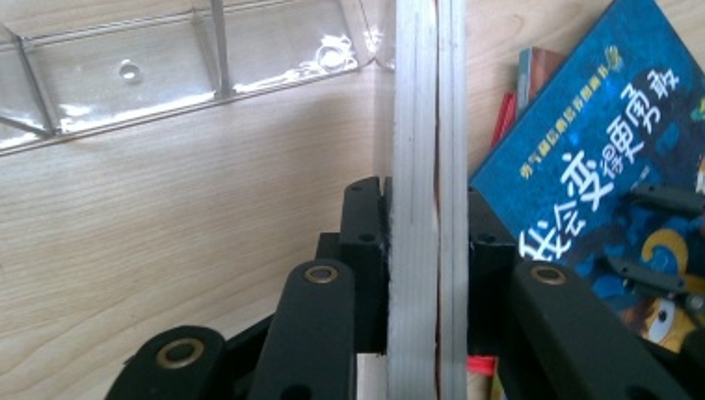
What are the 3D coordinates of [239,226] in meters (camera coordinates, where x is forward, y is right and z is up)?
(0.215, -0.060, -0.014)

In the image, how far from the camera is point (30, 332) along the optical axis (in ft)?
0.626

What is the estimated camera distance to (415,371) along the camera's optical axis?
74 mm

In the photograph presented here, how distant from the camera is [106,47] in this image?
0.198 metres

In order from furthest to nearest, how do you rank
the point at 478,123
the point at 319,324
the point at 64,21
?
1. the point at 478,123
2. the point at 64,21
3. the point at 319,324

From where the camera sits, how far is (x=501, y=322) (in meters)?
0.082

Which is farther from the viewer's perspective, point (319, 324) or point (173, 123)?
point (173, 123)

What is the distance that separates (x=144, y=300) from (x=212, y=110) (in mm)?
102

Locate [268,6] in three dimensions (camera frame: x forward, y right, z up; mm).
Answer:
(217, -44, 103)

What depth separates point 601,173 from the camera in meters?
0.244

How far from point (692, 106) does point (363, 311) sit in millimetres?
306

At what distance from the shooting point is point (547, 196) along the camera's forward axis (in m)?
0.232

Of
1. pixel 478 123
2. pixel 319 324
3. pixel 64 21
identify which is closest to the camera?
pixel 319 324

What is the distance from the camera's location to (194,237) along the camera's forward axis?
0.686 feet

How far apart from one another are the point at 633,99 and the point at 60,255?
0.336m

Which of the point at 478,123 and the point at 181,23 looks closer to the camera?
the point at 181,23

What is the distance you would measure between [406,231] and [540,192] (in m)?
0.183

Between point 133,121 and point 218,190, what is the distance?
5.2 cm

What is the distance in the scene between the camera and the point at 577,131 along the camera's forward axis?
0.239 meters

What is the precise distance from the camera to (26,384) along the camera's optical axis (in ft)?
0.624

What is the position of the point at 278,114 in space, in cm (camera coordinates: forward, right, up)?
(22.0, -4.0, 4.6)

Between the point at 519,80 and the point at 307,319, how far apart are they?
23.2 cm

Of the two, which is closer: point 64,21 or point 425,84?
point 425,84
